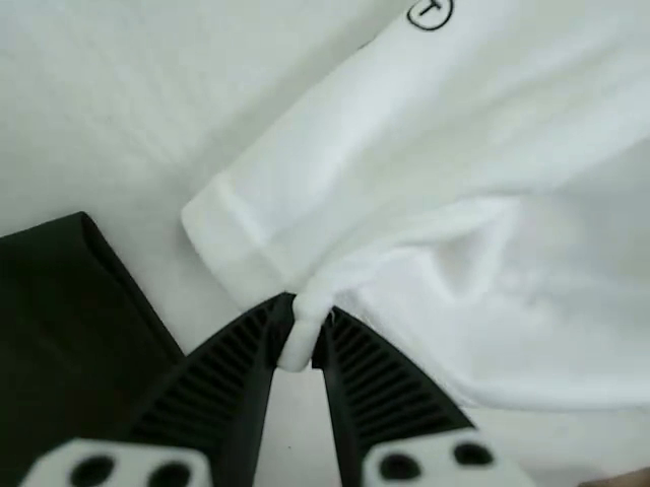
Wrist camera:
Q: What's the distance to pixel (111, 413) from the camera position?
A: Around 18.1 cm.
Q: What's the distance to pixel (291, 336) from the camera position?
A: Around 12.3 cm.
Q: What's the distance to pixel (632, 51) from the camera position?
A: Around 13.3 cm.
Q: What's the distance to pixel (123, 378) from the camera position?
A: Around 17.5 cm.
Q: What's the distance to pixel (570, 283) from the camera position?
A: Around 16.7 cm.
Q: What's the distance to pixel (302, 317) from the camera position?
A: Around 12.5 cm.
